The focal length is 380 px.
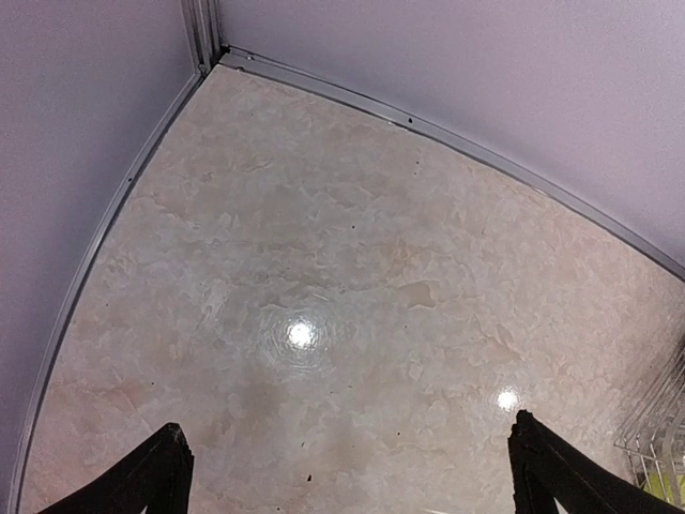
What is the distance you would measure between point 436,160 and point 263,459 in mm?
382

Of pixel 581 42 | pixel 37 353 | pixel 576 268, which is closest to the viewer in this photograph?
pixel 581 42

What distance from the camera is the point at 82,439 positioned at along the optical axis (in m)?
0.29

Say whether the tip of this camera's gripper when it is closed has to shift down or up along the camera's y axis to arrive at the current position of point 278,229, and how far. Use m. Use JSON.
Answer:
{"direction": "up", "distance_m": 0.080}

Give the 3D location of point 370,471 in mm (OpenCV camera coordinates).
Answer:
(27, 210, 331)

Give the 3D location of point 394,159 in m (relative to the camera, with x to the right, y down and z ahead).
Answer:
(0.059, -0.115, 0.430)

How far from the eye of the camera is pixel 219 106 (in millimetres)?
416

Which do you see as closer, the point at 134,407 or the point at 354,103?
the point at 134,407

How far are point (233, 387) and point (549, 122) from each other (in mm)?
455

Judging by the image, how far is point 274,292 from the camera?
366 mm

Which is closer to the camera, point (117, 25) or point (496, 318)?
point (117, 25)

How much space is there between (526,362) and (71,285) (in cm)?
52.5

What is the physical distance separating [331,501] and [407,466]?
8.4 centimetres

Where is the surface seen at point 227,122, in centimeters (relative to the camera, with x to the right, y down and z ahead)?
(-13.6, -15.9, 41.1)

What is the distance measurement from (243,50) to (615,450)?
2.470 ft

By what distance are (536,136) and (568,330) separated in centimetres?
24.6

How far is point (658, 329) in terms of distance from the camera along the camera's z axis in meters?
0.43

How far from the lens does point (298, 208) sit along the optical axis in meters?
0.39

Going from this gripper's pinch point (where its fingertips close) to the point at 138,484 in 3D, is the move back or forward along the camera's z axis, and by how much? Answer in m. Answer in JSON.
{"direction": "back", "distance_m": 0.028}

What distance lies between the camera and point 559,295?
417 millimetres

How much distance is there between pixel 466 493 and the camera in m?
0.34

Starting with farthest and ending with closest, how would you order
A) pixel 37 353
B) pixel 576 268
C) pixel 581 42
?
pixel 576 268 → pixel 37 353 → pixel 581 42

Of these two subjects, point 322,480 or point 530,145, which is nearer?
point 322,480

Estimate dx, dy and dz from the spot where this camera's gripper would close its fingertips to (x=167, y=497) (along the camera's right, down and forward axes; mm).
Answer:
(-48, 13, -15)

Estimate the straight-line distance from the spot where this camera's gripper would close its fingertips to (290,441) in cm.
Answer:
27.0

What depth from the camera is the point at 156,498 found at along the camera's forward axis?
0.08m

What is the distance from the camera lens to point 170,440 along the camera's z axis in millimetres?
84
